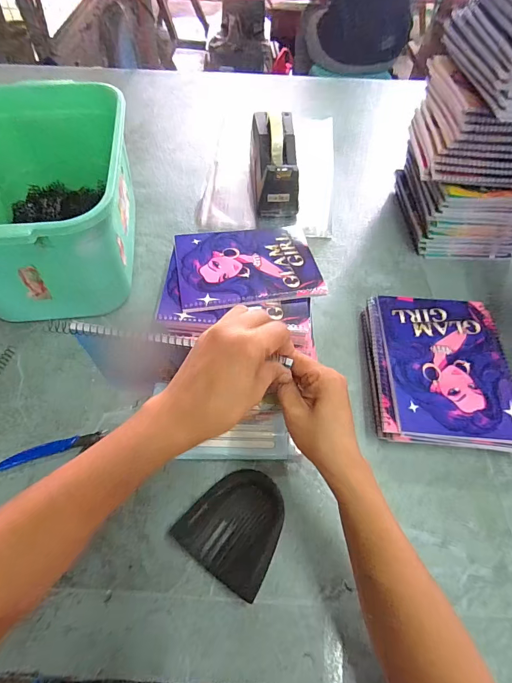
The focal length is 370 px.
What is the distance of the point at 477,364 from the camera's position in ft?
1.565

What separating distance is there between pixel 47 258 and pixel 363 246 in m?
0.499

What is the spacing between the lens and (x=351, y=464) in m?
0.295

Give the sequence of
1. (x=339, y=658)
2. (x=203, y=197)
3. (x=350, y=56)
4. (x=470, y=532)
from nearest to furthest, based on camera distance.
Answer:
(x=339, y=658), (x=470, y=532), (x=203, y=197), (x=350, y=56)

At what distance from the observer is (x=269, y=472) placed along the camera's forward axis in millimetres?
434

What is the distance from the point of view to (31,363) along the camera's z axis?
488 millimetres

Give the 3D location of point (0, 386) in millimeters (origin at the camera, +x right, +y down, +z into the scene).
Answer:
(-343, 60, 470)

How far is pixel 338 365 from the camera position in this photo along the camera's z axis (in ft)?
1.687

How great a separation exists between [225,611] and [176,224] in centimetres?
56.9

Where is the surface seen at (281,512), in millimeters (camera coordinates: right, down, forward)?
(25, 181, 395)

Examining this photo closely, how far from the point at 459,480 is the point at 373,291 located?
0.289 metres

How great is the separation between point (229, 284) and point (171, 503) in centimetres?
28.1

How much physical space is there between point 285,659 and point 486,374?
14.94 inches

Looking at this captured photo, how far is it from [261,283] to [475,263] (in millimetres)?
398

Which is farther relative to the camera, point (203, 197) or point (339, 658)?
point (203, 197)

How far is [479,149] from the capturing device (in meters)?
0.512

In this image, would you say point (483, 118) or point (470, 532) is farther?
point (483, 118)

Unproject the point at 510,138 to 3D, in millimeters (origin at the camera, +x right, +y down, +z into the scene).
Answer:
(336, -270, 502)

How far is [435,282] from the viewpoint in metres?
0.612

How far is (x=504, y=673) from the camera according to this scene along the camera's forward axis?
362mm

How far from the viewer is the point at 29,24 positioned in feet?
6.168

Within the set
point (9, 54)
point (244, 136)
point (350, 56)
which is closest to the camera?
point (244, 136)

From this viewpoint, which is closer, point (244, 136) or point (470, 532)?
point (470, 532)
